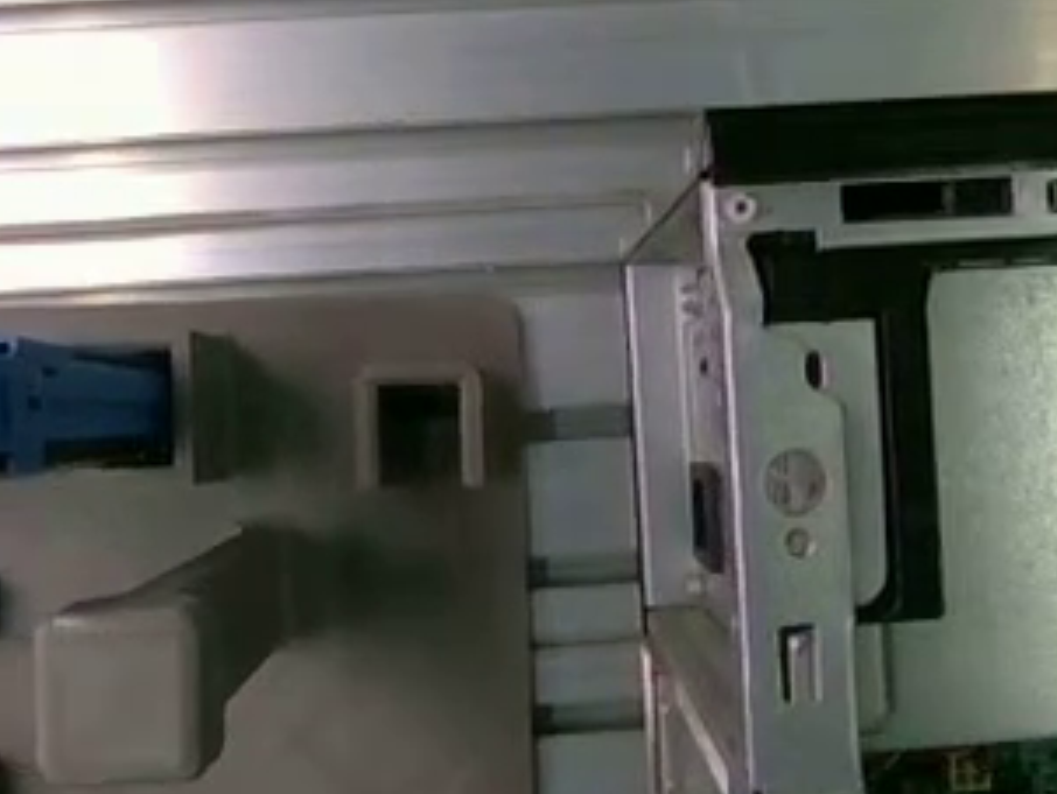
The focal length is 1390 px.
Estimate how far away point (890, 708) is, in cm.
21.8
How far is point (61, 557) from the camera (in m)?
0.365
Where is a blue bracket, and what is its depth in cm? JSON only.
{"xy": [8, 407], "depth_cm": 22.8}
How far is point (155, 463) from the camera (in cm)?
32.9
